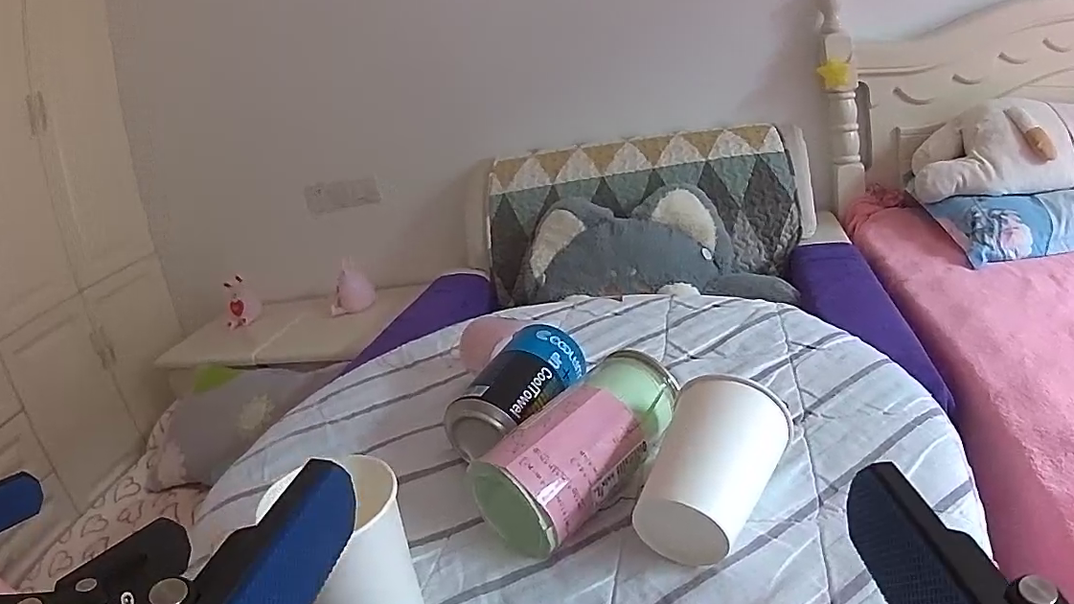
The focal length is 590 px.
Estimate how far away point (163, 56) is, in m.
1.44
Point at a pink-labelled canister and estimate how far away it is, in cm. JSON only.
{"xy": [584, 445], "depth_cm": 31.8}
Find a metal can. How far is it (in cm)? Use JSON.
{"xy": [541, 359], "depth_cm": 42.0}
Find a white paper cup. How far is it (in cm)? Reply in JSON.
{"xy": [728, 436], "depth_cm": 29.1}
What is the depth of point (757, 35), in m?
1.21
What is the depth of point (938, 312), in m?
0.78
